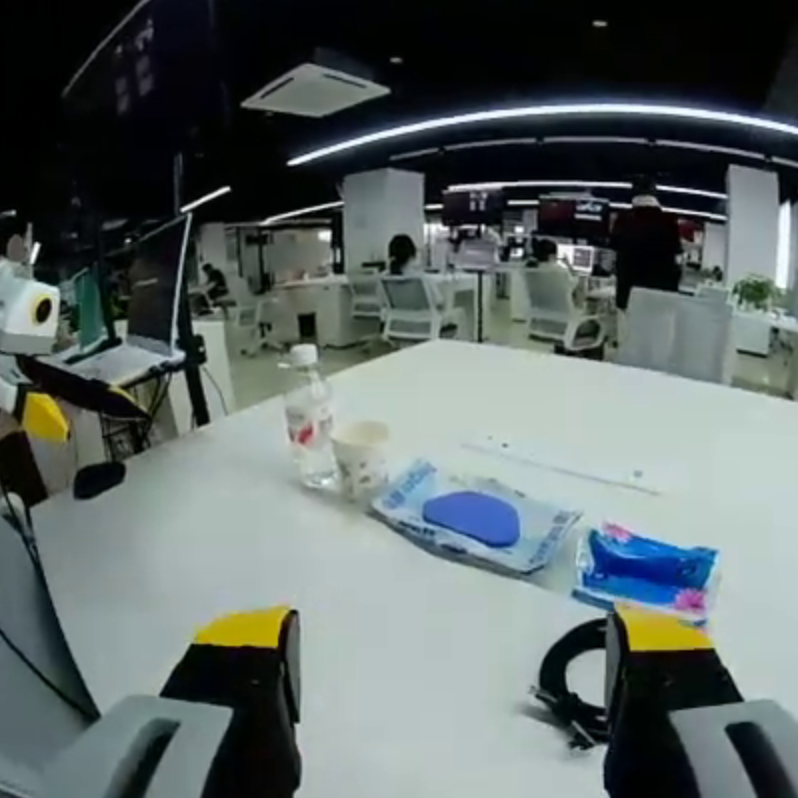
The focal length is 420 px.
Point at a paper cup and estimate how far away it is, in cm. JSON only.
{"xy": [363, 439], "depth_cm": 48.7}
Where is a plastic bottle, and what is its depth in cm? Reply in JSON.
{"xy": [309, 399], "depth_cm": 46.9}
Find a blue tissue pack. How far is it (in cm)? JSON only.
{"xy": [469, 519], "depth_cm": 43.5}
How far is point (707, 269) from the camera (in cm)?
465.7
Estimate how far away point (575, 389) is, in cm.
85.7
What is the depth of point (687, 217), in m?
4.642
